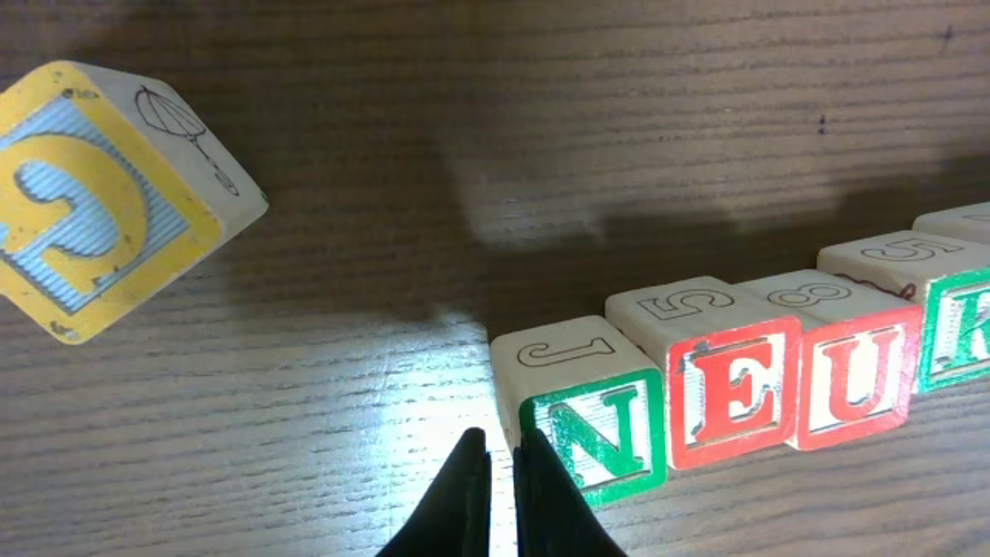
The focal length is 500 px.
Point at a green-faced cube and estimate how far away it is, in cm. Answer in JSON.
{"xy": [579, 386], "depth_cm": 9.6}
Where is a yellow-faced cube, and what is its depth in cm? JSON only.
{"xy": [129, 194], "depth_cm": 7.0}
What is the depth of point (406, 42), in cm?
10.0
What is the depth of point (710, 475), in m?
0.15
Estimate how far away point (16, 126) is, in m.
0.07
